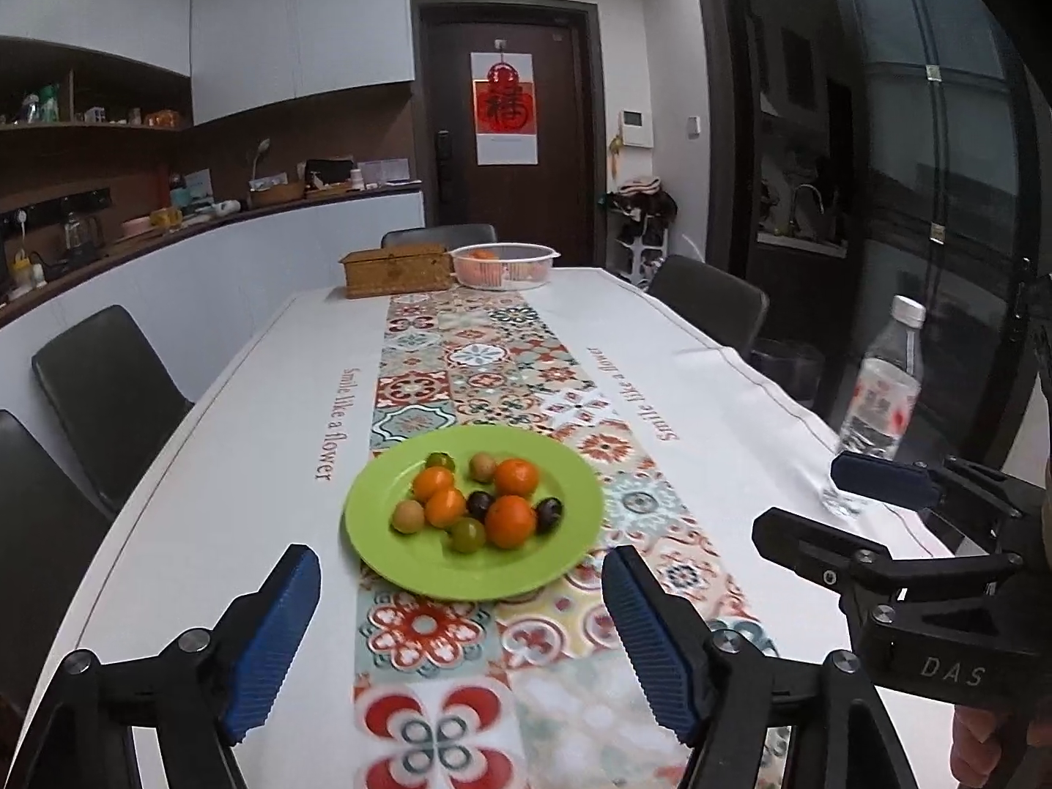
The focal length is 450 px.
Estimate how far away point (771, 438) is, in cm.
45.4
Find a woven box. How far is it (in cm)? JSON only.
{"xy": [394, 270], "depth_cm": 100.9}
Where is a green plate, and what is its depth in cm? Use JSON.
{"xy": [423, 564], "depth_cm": 32.8}
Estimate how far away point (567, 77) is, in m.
1.84
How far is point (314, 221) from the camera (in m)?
1.75
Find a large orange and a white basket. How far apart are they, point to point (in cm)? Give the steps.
Large orange: pixel (508, 518), depth ≈ 33.1 cm
White basket: pixel (521, 267), depth ≈ 98.4 cm
Gap across the image ≈ 45.7 cm
Depth gap = 98.4 - 33.1 = 65.3 cm
Straight-line distance = √(gap across the image² + depth gap²) = √(45.7² + 65.3²) = 79.7 cm
